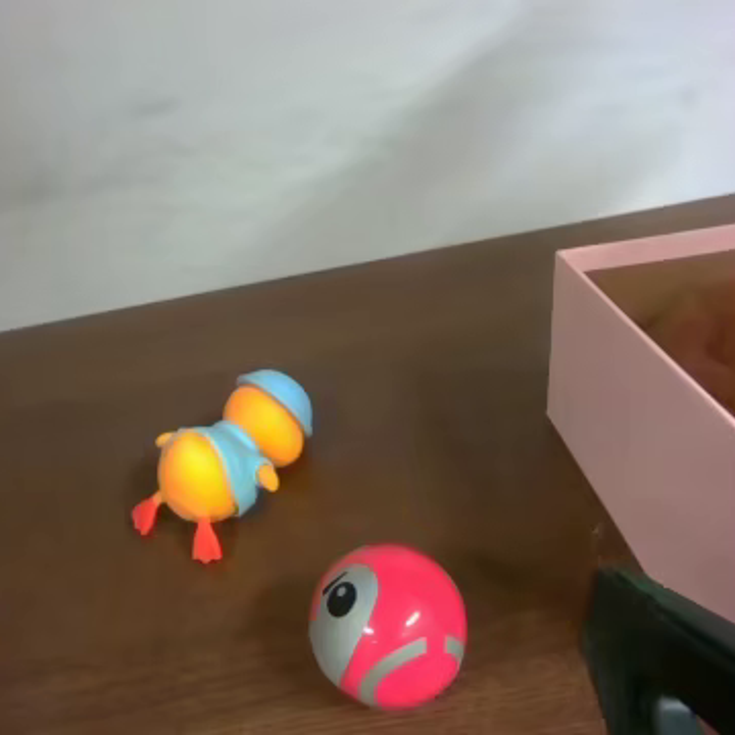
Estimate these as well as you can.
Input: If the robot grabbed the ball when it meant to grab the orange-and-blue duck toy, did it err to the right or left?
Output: right
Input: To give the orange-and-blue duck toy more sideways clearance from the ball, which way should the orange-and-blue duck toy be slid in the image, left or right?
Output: left
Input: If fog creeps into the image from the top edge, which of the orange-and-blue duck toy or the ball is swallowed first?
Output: the orange-and-blue duck toy
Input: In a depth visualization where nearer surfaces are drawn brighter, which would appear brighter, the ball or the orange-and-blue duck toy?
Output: the ball
